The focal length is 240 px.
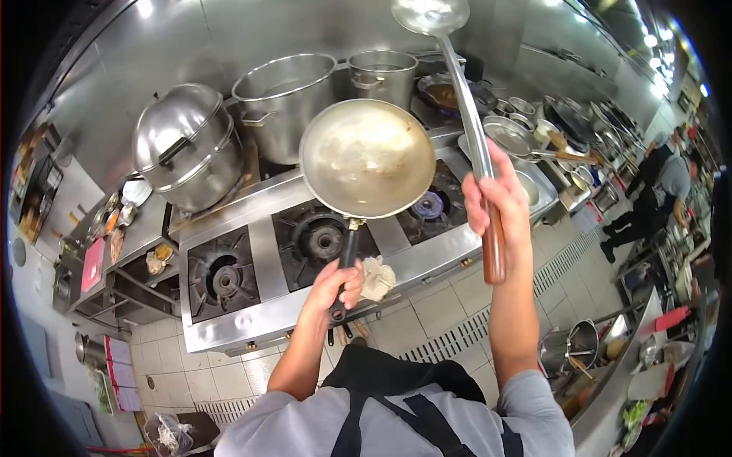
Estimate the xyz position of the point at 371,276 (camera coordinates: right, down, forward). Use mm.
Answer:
(1, 145, 659)

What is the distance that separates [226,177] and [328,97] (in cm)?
45.7

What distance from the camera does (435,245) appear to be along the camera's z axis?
76.3 cm

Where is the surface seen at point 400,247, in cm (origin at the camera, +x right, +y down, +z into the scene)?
(10.8, 8.0, 85.9)

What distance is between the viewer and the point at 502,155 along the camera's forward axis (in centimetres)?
25.9

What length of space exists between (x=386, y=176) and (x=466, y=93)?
28.0 cm

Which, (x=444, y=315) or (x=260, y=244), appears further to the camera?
(x=444, y=315)

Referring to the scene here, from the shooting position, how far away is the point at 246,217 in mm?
809

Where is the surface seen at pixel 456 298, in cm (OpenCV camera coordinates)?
(55.3, 47.0, 139.7)

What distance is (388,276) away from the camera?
0.661m

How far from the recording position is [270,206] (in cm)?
82.8

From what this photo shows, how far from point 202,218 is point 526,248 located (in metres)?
1.018

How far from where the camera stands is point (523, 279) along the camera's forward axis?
0.876ft

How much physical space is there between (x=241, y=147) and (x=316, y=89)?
1.216 ft

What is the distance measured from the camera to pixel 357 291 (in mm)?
381

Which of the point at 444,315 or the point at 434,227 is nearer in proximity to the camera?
the point at 434,227

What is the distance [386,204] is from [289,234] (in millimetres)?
433

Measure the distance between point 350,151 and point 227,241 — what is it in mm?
577

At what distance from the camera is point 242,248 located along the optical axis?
730 millimetres

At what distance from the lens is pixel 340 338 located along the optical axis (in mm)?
1178
